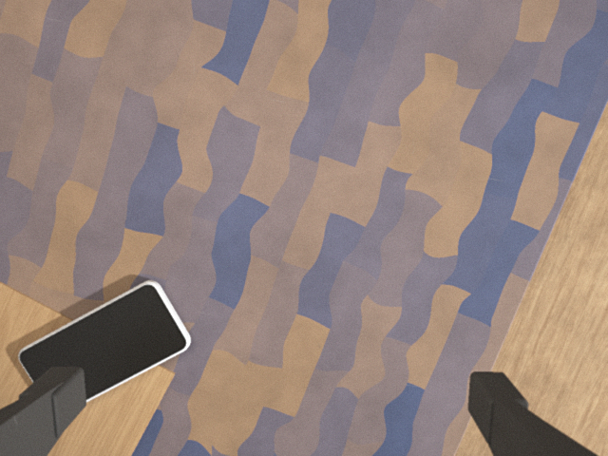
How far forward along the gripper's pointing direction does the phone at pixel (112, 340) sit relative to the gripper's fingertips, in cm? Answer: 27 cm.
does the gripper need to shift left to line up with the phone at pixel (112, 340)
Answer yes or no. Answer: Yes.
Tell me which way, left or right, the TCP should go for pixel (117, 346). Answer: Left.
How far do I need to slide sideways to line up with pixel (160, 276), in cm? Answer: Left: 13 cm.
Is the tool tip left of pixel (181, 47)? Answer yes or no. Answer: No.
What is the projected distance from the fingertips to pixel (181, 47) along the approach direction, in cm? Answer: 29 cm.
